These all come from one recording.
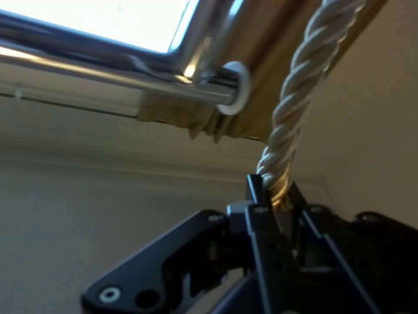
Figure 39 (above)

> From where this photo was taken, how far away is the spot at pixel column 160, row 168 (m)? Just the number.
1.57
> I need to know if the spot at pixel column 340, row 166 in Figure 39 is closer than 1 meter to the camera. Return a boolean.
false
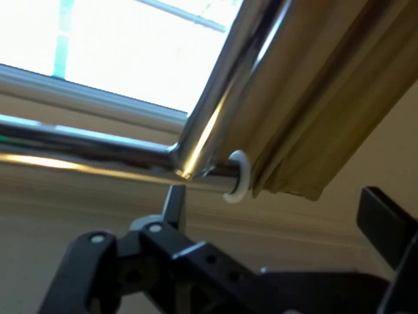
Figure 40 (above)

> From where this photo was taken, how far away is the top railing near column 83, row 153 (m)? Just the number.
0.19
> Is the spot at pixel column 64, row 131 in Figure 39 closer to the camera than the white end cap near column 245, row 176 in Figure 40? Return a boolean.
false
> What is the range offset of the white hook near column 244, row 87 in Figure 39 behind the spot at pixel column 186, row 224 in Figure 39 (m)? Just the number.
0.10
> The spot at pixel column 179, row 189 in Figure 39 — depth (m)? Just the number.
1.56
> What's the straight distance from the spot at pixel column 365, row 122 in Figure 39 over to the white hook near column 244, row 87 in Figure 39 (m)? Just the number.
1.70
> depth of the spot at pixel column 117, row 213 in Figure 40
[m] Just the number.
1.45
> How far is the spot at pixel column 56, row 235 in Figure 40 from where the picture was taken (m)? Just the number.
1.27
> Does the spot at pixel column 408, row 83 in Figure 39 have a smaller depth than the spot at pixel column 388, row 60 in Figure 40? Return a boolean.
false
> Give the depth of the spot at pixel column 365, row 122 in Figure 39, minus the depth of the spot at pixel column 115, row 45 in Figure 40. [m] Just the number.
0.54
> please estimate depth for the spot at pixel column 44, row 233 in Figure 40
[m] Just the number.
1.26
